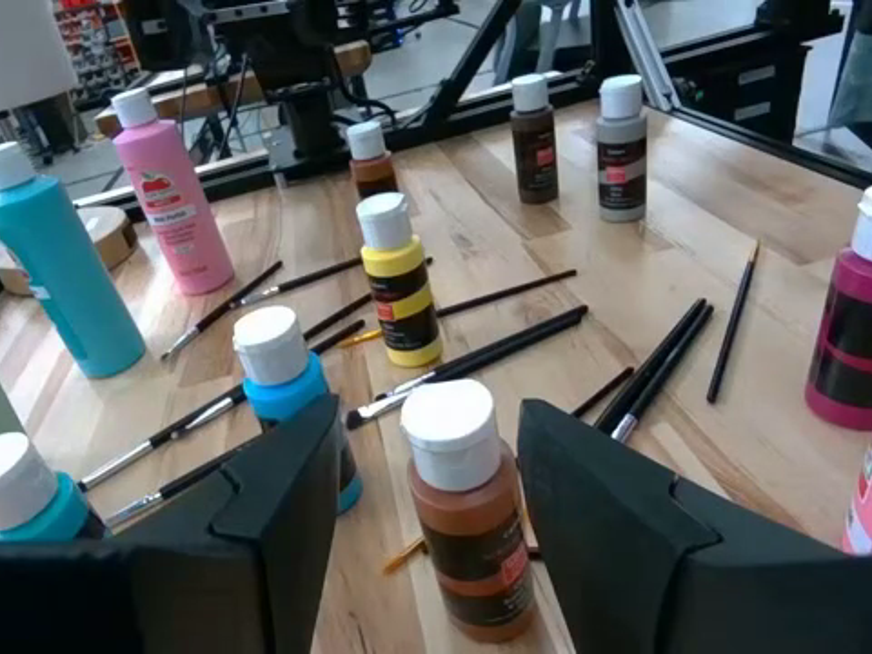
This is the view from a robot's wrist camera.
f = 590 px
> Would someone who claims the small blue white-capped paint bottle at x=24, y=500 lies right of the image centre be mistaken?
yes
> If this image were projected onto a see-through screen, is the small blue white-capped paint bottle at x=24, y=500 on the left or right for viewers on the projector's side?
left
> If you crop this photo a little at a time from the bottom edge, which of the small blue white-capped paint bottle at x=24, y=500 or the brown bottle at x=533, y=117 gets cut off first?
the small blue white-capped paint bottle
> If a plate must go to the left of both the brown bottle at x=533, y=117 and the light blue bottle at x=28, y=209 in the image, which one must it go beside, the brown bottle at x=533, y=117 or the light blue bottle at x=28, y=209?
the light blue bottle
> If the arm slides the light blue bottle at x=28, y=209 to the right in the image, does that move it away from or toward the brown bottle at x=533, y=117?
toward
